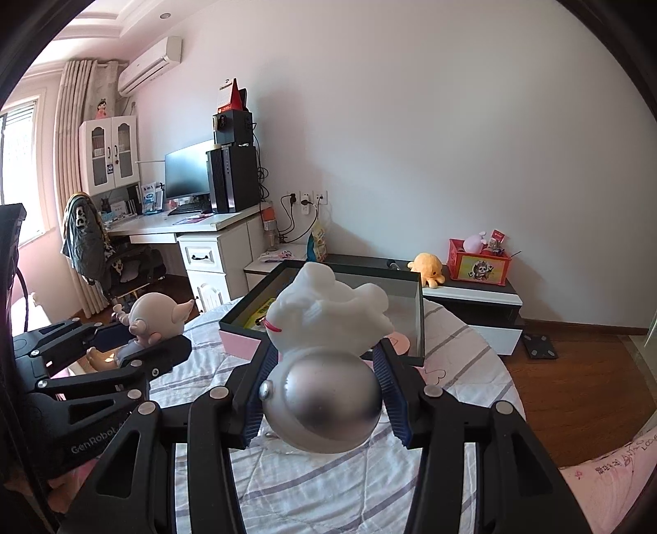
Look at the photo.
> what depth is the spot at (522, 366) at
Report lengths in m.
1.050 metres, roughly.
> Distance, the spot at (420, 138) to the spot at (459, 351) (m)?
1.205 metres or so.
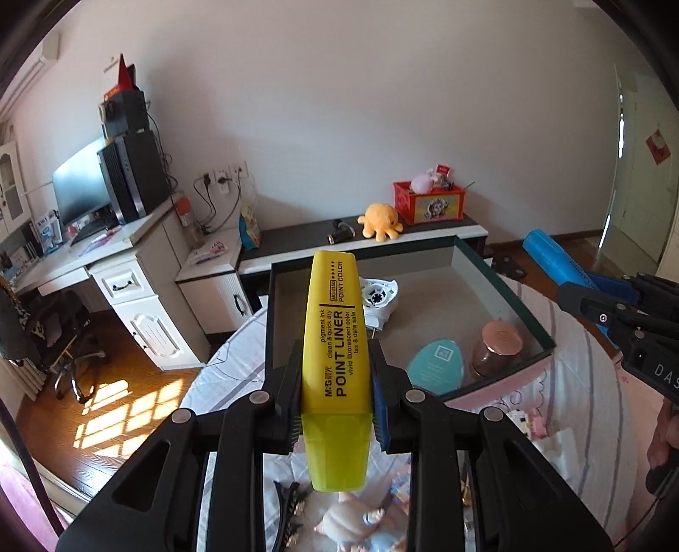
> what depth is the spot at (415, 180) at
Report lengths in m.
1.173 metres, roughly.
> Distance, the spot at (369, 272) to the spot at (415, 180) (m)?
0.993 metres or so.
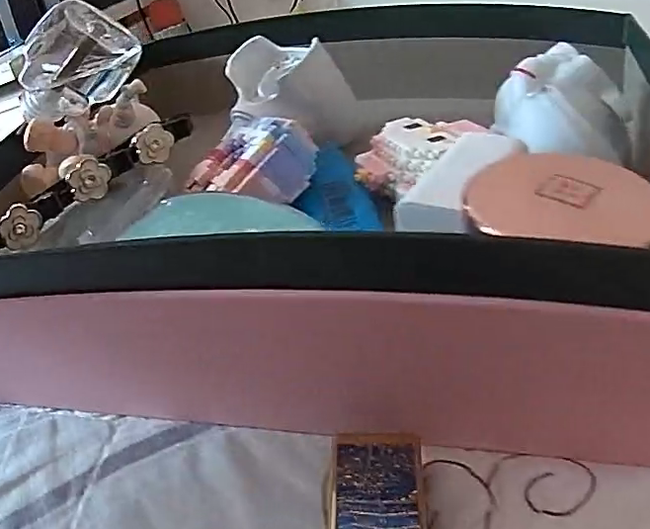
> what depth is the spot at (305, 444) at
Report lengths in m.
0.146 metres, roughly.
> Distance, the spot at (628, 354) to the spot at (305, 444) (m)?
0.080 metres or so.
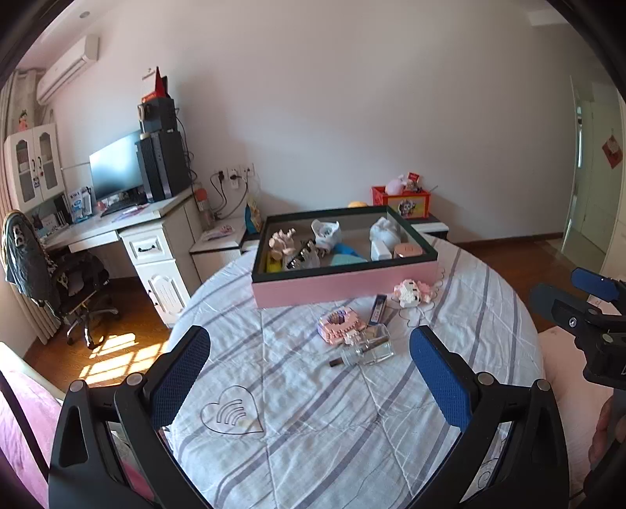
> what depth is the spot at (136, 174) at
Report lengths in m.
1.155 metres, roughly.
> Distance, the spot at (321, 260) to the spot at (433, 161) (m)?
1.421 metres or so.
